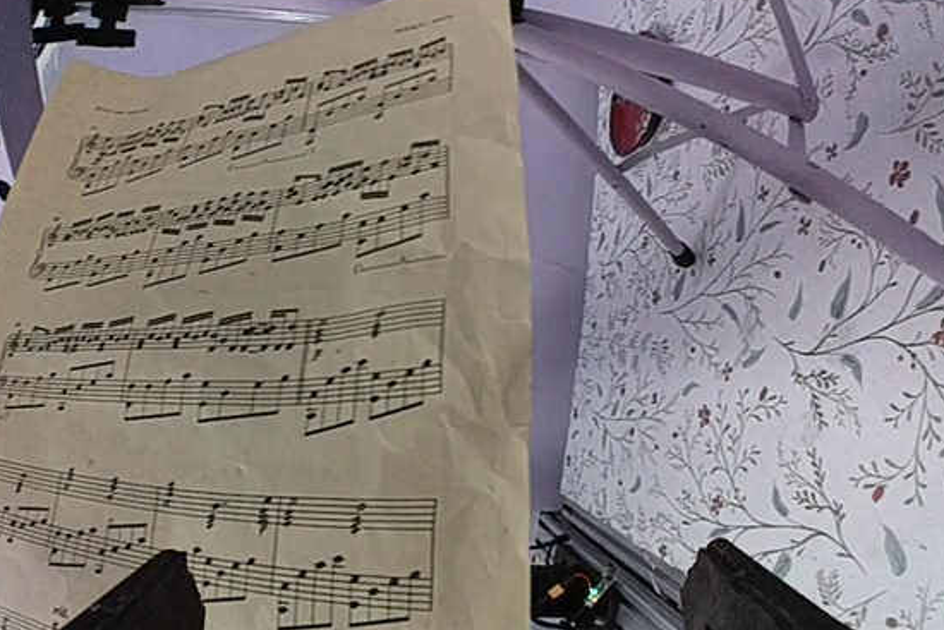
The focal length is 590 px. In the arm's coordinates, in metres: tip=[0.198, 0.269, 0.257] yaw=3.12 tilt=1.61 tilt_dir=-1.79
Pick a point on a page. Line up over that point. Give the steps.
Page: pixel (244, 351)
Going straight down, the gripper lands: right of the image
Offset right in the image: about 0.013 m, after correcting for the viewing angle (in raw pixels, the point is left of the landing spot)
Offset up in the image: about 0.062 m
Image right, in the arm's axes = (cos(yaw), sin(yaw)) = (cos(3.12), sin(3.12)) = (-1.000, 0.022)
Image up, in the arm's axes = (-sin(yaw), cos(yaw)) = (-0.022, -1.000)
Move = offset right * image right + offset up * image up = 0.013 * (-1.000, 0.022) + 0.062 * (-0.022, -1.000) = (-0.014, -0.062) m
Goal = tip + move = (0.198, 0.269) + (-0.014, -0.062) = (0.184, 0.207) m
Length of the move = sqrt((-0.014)^2 + (-0.062)^2) = 0.064 m
Already lined up (within 0.02 m)? 0.064 >= 0.02, so no
